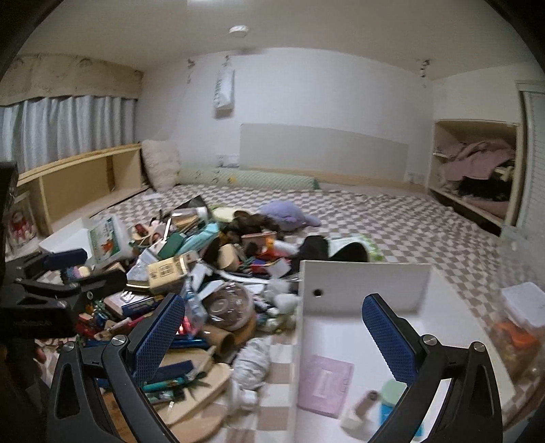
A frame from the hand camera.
Guess how far point column 211, row 115 is from the lens. 120.1 centimetres
What's the camera depth reading for point column 352, row 95? 107.9 centimetres
Depth of point column 346, row 215 from the viewer? 87.4 centimetres
Can you tell me whether point column 126, row 302 or point column 427, row 142 is closer to the camera? point column 126, row 302
Looking at this photo, what's the depth of point column 164, row 191? 112.4 centimetres
Could you tell me how far apart point column 164, row 191 and point column 211, row 115 really are? 59.3 centimetres
please estimate depth for point column 328, row 148 125.1 centimetres
